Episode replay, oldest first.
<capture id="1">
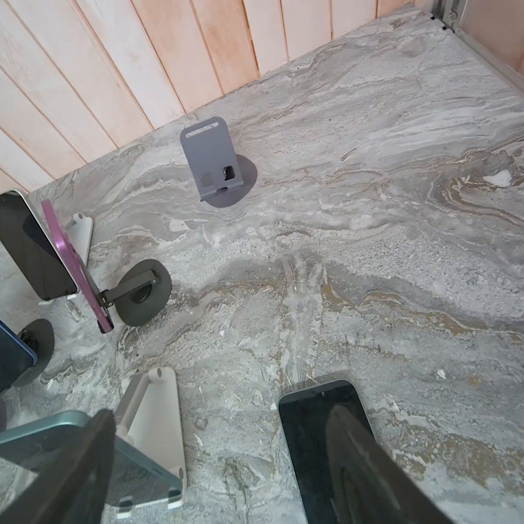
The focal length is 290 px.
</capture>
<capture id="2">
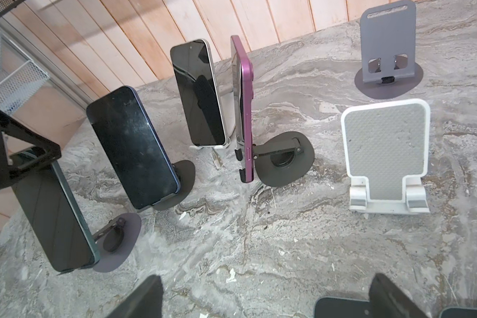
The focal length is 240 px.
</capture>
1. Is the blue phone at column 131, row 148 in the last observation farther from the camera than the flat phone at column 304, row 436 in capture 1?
yep
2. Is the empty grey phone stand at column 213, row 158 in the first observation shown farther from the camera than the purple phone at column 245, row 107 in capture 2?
yep
